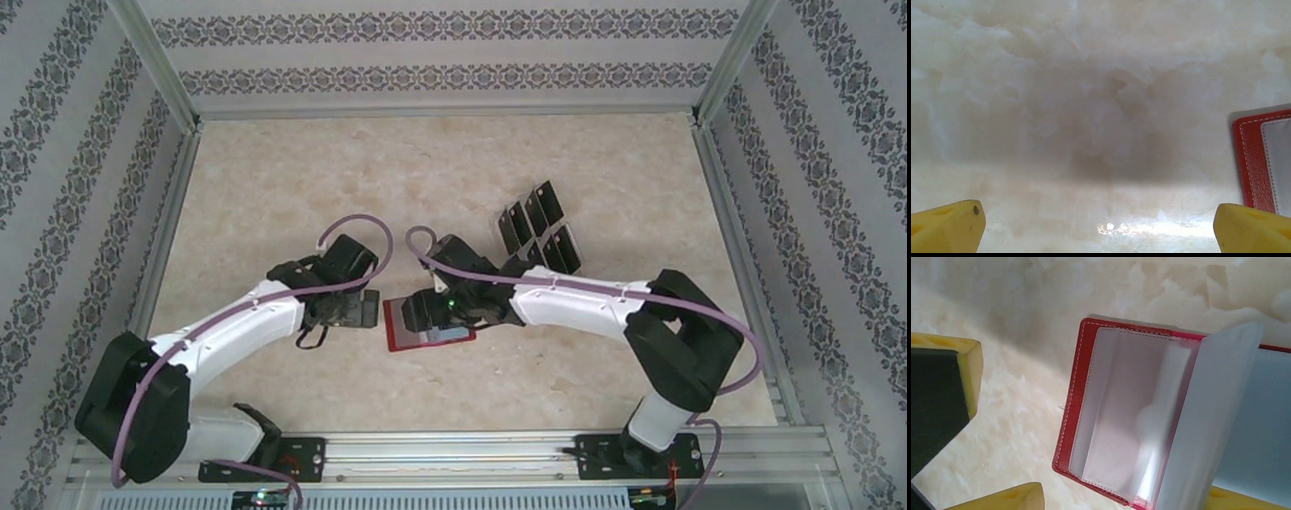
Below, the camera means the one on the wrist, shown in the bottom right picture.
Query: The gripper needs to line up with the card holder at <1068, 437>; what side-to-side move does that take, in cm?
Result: 3.0 cm to the left
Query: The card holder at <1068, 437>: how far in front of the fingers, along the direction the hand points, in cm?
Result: 7.6 cm
